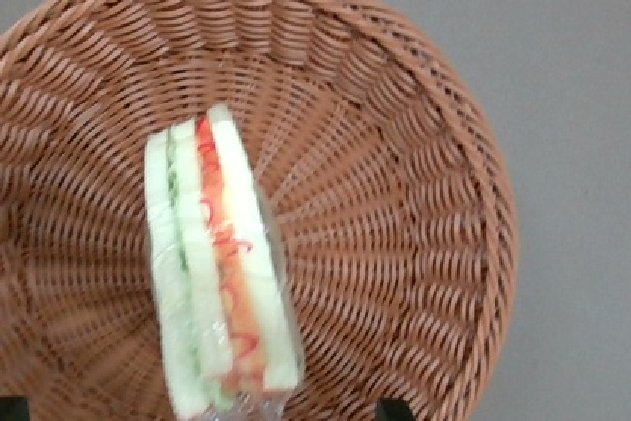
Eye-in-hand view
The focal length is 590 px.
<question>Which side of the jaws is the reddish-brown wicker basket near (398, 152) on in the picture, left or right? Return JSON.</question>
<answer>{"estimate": "right"}</answer>
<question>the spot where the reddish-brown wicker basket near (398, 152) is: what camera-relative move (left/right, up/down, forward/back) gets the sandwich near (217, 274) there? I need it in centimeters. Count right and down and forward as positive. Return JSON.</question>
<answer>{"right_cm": 9.3, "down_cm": -5.8, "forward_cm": 8.1}</answer>
